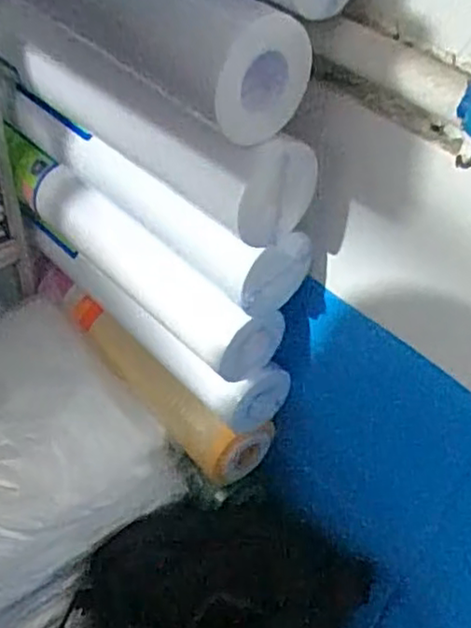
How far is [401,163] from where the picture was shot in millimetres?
367

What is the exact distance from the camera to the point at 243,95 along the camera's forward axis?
33.8 centimetres

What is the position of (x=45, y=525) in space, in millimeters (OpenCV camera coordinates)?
(-145, 161, 501)

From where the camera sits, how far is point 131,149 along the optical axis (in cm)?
44.2

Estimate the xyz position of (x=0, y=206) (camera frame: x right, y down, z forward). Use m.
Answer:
(-0.207, -0.093, 0.608)

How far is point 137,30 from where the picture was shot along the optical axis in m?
0.378

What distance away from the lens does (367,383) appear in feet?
1.598

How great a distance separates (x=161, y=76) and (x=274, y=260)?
0.120 meters

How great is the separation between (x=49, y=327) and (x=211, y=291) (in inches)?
8.42

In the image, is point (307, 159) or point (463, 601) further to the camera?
point (463, 601)

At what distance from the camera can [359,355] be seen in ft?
1.532

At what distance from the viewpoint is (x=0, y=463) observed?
522mm

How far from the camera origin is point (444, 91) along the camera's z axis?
320mm

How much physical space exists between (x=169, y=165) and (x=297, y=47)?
0.367ft

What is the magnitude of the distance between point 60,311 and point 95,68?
0.245 m

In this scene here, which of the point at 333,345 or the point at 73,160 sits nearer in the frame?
the point at 333,345

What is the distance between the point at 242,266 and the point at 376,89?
117 millimetres

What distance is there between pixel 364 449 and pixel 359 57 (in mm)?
289

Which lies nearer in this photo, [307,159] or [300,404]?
[307,159]

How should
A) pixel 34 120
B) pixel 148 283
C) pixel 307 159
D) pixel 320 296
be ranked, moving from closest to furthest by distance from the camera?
1. pixel 307 159
2. pixel 320 296
3. pixel 148 283
4. pixel 34 120

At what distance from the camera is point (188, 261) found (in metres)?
0.454

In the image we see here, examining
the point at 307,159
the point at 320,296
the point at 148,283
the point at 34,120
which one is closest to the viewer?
the point at 307,159

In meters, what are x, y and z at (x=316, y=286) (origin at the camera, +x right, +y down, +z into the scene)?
(0.053, -0.017, 0.450)
